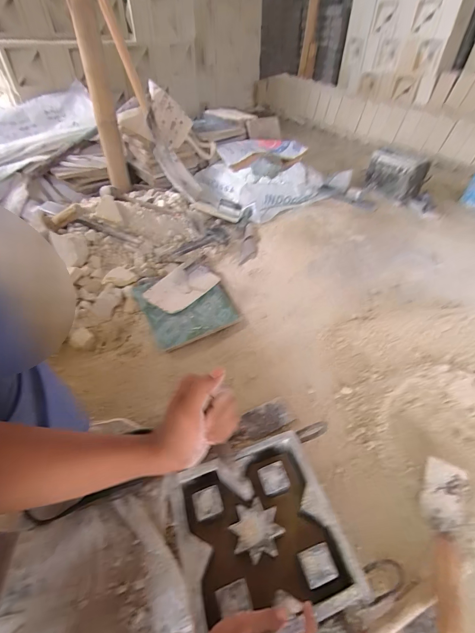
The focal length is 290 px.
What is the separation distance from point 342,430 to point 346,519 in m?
0.171

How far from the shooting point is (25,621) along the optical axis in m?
0.471

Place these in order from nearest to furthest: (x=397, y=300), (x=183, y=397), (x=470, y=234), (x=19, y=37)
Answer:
(x=183, y=397) → (x=397, y=300) → (x=470, y=234) → (x=19, y=37)

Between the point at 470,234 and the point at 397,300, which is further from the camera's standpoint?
the point at 470,234

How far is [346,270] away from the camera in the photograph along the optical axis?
106.9 cm

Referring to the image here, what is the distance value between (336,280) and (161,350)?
0.651 meters

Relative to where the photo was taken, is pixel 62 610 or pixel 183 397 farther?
pixel 62 610

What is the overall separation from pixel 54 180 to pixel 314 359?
1.437m

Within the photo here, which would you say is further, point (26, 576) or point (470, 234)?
point (470, 234)

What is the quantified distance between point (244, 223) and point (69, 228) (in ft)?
2.263

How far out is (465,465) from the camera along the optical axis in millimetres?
601

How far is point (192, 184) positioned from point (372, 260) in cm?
94.9

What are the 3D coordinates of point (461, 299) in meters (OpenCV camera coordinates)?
(0.753, -0.060, 0.974)

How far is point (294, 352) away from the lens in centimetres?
82.7

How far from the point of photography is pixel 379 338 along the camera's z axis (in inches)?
31.30

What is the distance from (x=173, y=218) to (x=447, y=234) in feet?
3.816

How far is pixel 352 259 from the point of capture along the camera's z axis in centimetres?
110.7

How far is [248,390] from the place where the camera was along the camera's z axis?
29.42 inches

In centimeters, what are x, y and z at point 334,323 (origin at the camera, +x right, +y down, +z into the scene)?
(29.6, 2.0, 88.6)

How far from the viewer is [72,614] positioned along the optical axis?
18.73 inches

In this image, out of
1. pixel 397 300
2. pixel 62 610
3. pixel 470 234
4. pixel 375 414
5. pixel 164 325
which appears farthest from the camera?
pixel 470 234

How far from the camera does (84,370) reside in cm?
80.0

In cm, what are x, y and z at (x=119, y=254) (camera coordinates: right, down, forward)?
(-41.4, -21.9, 102.1)
